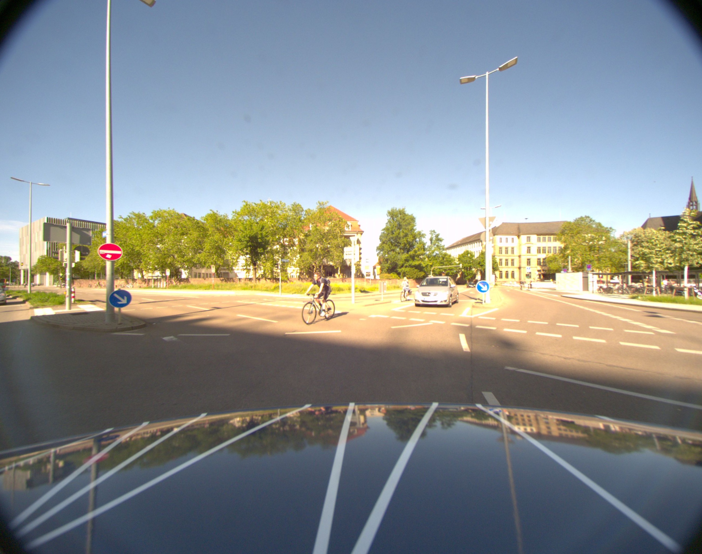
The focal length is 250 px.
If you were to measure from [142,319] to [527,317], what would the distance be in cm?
1572

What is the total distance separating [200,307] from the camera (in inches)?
570

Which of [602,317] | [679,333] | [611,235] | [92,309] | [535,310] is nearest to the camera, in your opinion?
[679,333]

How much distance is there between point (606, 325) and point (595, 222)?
299 feet

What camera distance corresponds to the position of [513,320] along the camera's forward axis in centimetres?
878

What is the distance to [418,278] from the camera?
6368 cm

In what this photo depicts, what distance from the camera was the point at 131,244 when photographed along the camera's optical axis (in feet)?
175

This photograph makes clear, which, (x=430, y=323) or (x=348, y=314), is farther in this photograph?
(x=348, y=314)

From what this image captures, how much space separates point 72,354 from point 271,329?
4.42m

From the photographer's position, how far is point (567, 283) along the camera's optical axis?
37953 mm

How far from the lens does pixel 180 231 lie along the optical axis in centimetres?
5592

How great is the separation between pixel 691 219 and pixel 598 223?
7416cm

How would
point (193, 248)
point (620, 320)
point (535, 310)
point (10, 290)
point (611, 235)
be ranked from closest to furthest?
1. point (620, 320)
2. point (535, 310)
3. point (10, 290)
4. point (193, 248)
5. point (611, 235)

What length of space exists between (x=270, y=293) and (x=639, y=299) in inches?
1220

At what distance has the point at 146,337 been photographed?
7.30 meters

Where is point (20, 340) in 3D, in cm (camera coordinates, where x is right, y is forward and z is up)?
(-974, 723, -177)

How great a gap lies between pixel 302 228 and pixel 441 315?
4341 centimetres

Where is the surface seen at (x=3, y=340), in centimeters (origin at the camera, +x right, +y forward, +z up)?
(-1020, 722, -179)

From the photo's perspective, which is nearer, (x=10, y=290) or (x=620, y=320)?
(x=620, y=320)

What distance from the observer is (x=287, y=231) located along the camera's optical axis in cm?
5035

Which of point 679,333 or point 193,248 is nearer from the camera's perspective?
point 679,333

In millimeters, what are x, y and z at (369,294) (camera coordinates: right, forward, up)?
(1947, 28097, -1670)

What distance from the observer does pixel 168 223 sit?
53711 millimetres
